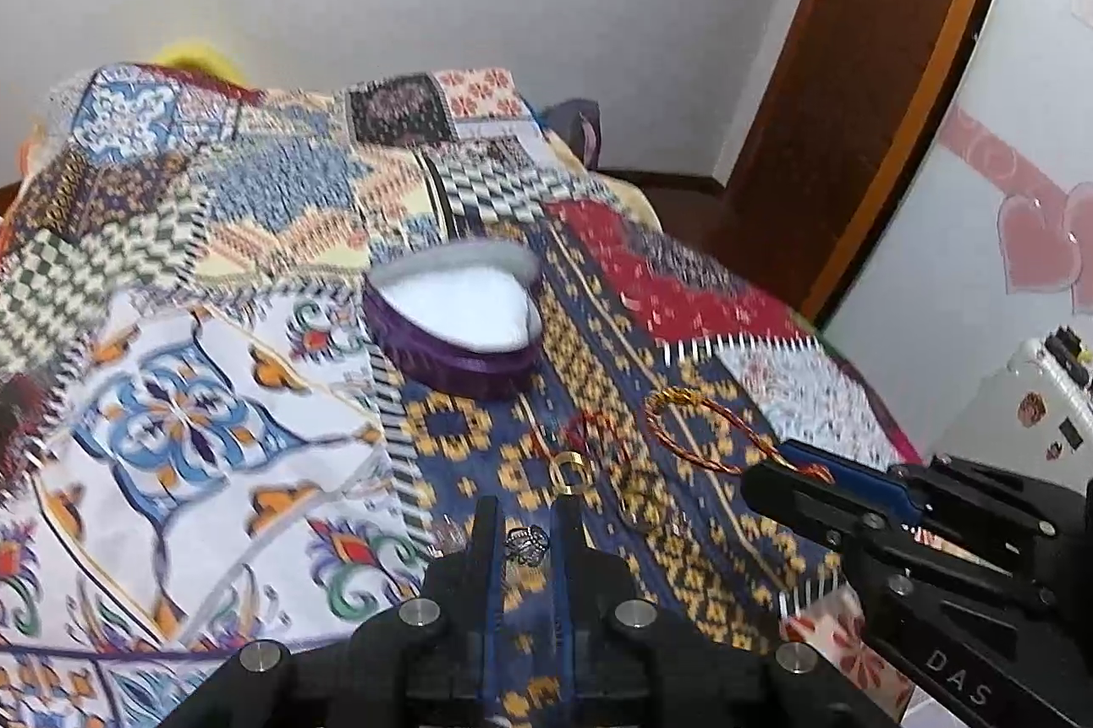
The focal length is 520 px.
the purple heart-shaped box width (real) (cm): 8.9
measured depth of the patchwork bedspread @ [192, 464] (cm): 16.6
